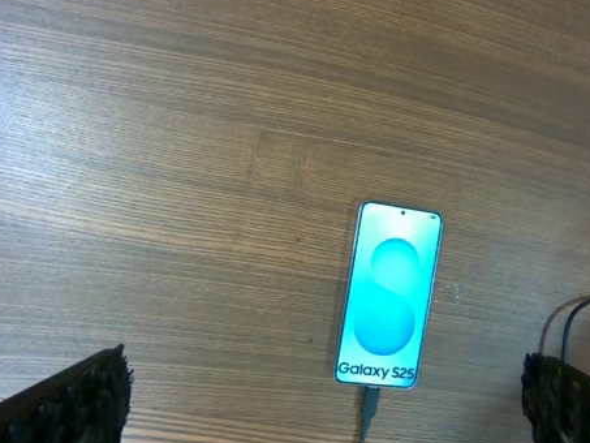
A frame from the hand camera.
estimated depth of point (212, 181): 0.32 metres
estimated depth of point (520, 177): 0.35 metres
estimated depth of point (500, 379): 0.35 metres
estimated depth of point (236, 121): 0.33 metres
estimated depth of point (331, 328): 0.34 metres
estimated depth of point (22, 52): 0.31 metres
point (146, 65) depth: 0.32 metres
